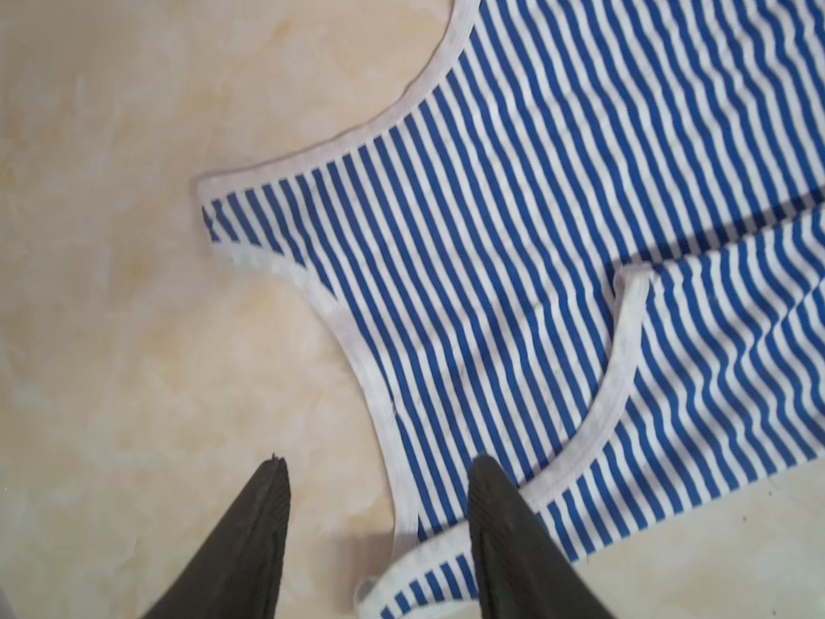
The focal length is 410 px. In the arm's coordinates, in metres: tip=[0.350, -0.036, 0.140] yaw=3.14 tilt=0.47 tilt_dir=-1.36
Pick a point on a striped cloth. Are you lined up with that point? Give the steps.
Striped cloth: at (669, 120)
Where the gripper would land: (395, 355)
Error right in the picture ≈ 0.138 m
Error up in the picture ≈ 0.113 m
Picture right, in the arm's axes = (cos(yaw), sin(yaw)) = (cos(3.14), sin(3.14)) = (-1.000, 0.002)
Picture up, in the arm's axes = (-sin(yaw), cos(yaw)) = (-0.002, -1.000)
Move = error right × picture right + error up × picture up = 0.138 × (-1.000, 0.002) + 0.113 × (-0.002, -1.000) = (-0.138, -0.113) m
New position = tip + move = (0.350, -0.036) + (-0.138, -0.113) = (0.212, -0.149) m
Distance to move = √((-0.138)² + (-0.113)²) = 0.178 m
Lined up (within 0.02 m)? 0.178 ≥ 0.02, so no
